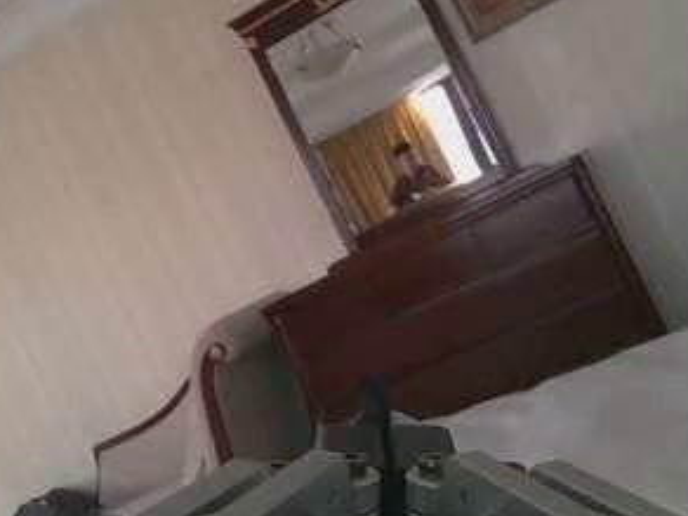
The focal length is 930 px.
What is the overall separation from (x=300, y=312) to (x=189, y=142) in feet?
3.111

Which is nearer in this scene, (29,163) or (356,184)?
(356,184)

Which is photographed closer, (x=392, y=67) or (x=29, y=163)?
(x=392, y=67)

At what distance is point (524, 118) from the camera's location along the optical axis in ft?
10.715

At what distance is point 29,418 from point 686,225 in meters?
2.804

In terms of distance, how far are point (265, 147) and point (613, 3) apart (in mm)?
1372

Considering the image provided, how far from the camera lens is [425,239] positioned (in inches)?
116.65

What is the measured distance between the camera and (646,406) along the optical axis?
106.0cm

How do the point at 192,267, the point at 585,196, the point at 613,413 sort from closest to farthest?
1. the point at 613,413
2. the point at 585,196
3. the point at 192,267

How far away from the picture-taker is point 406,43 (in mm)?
3313

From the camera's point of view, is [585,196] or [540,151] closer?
[585,196]

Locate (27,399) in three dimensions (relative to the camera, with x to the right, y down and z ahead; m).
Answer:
(-1.377, 0.613, 4.011)

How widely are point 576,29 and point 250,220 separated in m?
1.403

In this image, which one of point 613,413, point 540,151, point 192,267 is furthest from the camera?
point 192,267

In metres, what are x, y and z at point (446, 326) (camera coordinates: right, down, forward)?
(0.330, 0.218, 2.981)

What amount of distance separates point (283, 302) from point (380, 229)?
519 millimetres

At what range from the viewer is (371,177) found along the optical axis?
134.65 inches

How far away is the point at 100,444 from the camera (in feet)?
12.845

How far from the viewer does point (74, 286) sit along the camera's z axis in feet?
12.700

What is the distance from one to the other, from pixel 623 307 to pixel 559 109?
794 millimetres

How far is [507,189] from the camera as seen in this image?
9.400 feet

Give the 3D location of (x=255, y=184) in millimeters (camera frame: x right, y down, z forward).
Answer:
(-343, -286, 3584)

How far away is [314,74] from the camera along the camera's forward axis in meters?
3.422
